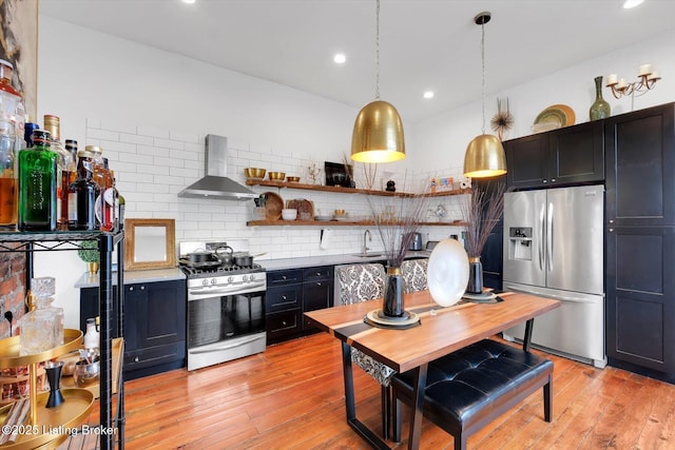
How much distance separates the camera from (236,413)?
83.3 inches

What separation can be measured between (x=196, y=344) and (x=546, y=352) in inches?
138

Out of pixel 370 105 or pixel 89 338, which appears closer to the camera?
pixel 89 338

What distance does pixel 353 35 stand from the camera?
283 cm

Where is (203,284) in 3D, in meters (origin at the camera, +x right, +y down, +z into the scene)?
(-1.24, 0.55, 2.76)

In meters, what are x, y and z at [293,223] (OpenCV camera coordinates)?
(-0.54, -0.01, 3.68)

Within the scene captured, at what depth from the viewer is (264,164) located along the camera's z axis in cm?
379

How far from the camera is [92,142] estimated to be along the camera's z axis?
9.17ft

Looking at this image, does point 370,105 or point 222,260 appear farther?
point 222,260

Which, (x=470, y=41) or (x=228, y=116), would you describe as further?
(x=228, y=116)

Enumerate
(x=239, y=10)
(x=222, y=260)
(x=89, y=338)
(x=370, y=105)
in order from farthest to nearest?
(x=222, y=260) > (x=239, y=10) > (x=370, y=105) > (x=89, y=338)

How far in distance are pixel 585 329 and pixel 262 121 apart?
4.15m

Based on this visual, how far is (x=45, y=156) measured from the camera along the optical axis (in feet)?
2.34

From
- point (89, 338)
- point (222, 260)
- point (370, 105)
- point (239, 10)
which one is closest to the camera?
point (89, 338)

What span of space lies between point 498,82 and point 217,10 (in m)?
3.30

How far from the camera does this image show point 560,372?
8.84 ft

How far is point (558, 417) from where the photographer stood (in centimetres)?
206

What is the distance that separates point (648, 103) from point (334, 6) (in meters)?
3.14

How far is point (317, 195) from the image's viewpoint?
4.21m

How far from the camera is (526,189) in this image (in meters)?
3.33

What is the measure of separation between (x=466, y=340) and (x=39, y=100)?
3.81 metres

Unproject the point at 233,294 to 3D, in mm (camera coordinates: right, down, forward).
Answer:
(-1016, 680, 2920)

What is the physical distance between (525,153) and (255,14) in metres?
3.06
